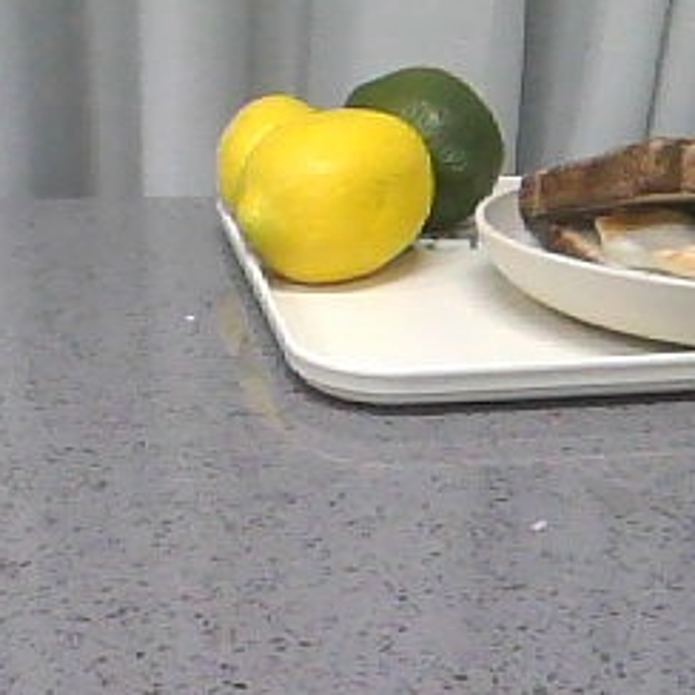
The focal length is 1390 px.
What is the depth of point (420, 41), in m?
0.68
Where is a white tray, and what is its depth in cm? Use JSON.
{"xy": [437, 328], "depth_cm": 48.9}
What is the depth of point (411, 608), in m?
0.30
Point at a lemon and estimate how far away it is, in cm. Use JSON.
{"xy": [334, 192], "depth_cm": 50.6}
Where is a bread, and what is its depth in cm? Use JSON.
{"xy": [665, 166], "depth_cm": 46.5}
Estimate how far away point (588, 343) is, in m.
0.48
